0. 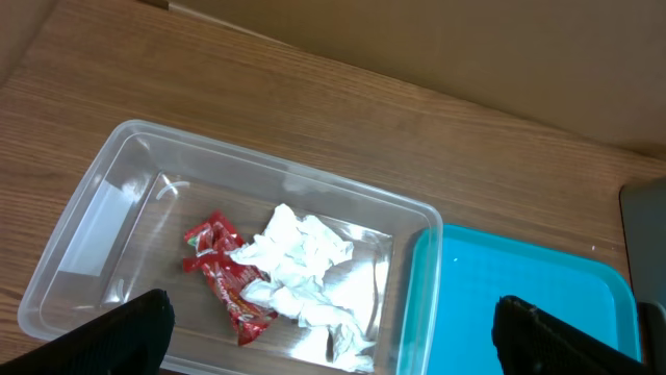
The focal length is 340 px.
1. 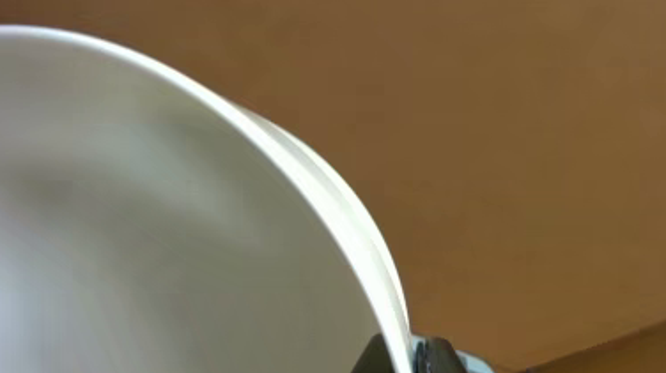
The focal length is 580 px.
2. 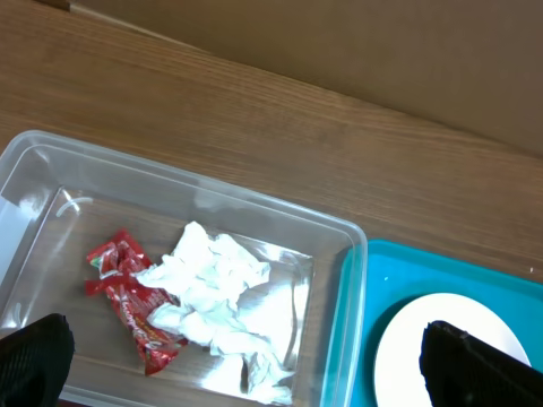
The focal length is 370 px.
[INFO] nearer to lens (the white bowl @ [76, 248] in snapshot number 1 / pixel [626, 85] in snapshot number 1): The white bowl @ [76, 248] in snapshot number 1
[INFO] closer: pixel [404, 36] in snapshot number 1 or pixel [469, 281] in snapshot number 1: Pixel [404, 36] in snapshot number 1
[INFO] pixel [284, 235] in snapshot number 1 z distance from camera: 0.145 m
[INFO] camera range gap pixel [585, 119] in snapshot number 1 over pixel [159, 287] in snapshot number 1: 0.120 m
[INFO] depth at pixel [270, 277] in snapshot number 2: 0.401 m
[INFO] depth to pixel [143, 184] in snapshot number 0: 0.375 m
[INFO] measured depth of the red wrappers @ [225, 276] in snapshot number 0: 0.336 m
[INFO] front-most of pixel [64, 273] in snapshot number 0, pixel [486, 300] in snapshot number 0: Pixel [64, 273] in snapshot number 0
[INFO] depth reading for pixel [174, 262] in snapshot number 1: 0.158 m
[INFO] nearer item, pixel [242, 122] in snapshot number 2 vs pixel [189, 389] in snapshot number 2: Pixel [189, 389] in snapshot number 2
